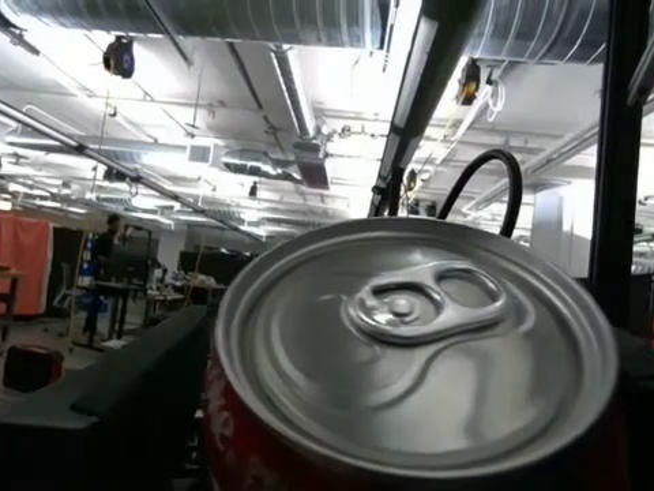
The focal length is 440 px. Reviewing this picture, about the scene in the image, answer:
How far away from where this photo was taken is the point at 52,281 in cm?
540.3

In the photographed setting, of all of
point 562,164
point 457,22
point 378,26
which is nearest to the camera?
point 457,22

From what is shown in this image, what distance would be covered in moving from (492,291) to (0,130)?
635.6 centimetres

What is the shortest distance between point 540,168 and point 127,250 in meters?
4.886

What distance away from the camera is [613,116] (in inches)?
22.62

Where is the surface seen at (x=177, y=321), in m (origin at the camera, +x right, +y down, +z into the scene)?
(-0.031, 0.016, 0.090)

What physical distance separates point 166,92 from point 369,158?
2.191 meters

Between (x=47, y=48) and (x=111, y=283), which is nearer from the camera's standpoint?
(x=47, y=48)

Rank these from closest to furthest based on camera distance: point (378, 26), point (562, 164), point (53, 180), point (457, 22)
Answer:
1. point (457, 22)
2. point (378, 26)
3. point (562, 164)
4. point (53, 180)

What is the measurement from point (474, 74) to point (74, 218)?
4.953 m

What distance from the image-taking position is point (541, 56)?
2290 mm

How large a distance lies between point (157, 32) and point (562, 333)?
112.56 inches

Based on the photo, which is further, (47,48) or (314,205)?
(314,205)

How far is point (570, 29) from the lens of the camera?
2.148 metres

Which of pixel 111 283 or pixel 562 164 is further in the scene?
pixel 111 283

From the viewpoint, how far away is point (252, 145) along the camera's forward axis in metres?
5.337

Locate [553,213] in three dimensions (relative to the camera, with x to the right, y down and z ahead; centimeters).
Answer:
(238.0, -33.7, 480.8)

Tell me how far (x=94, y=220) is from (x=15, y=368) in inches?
86.52

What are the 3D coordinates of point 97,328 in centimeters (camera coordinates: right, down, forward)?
(-290.1, 104.1, 535.8)

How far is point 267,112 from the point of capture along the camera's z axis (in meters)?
4.498

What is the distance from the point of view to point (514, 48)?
223.8cm

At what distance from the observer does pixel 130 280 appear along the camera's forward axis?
552.3 centimetres

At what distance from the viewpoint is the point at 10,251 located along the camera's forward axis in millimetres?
5071
